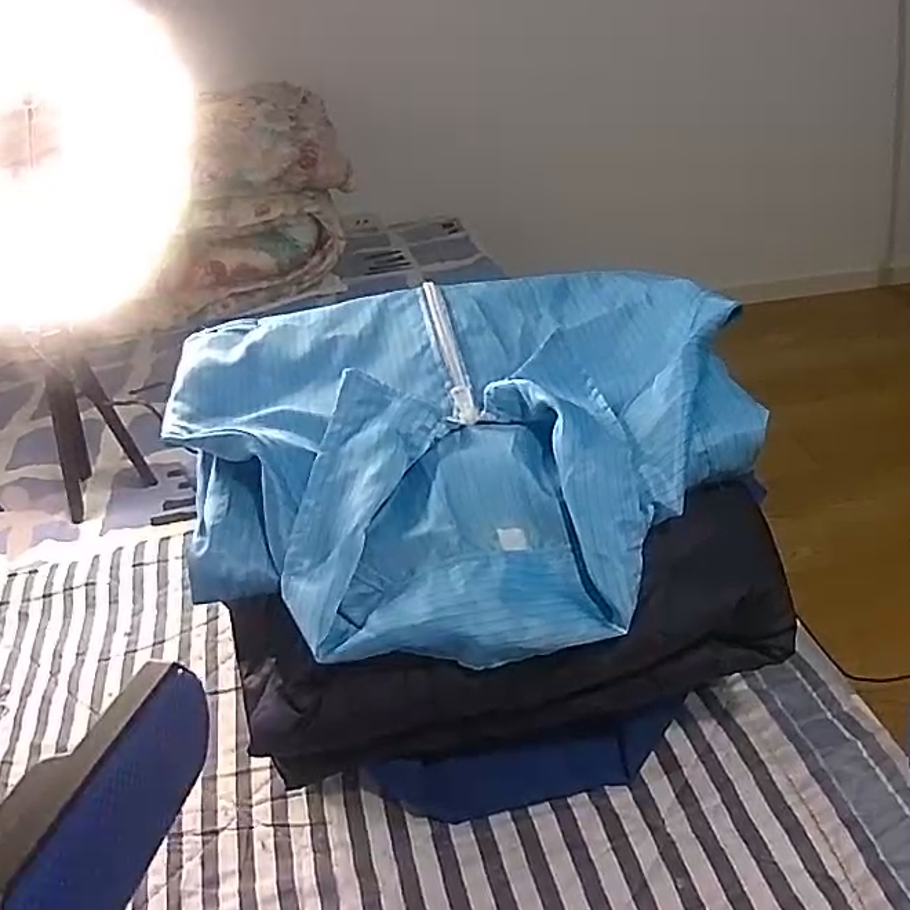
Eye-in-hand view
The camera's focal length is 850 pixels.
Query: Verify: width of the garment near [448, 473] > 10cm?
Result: yes
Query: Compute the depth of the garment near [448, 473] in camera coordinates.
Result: Roughly 17in.
